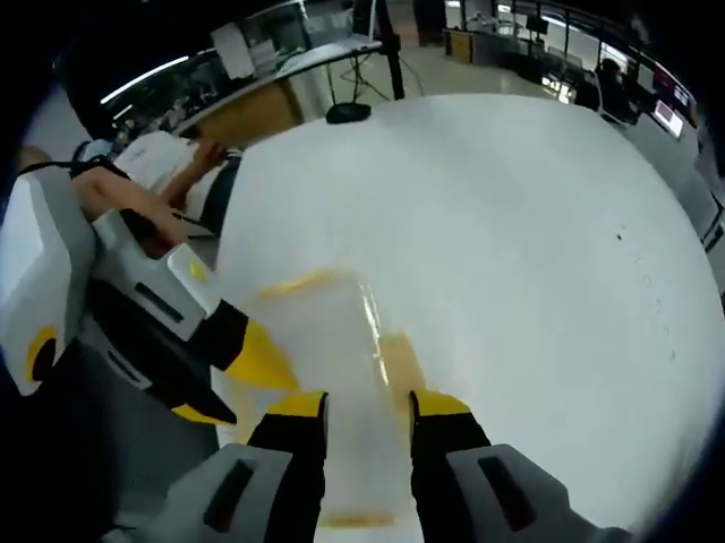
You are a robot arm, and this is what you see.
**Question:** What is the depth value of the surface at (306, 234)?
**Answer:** About 29.0 cm.

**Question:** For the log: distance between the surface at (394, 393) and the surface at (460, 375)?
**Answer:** About 5.9 cm.

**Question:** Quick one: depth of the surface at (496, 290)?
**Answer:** About 21.3 cm.

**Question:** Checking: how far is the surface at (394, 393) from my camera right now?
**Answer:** About 19.0 cm.

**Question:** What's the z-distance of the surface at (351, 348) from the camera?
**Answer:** About 21.5 cm.

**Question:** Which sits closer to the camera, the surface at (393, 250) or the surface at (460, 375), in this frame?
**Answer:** The surface at (460, 375).

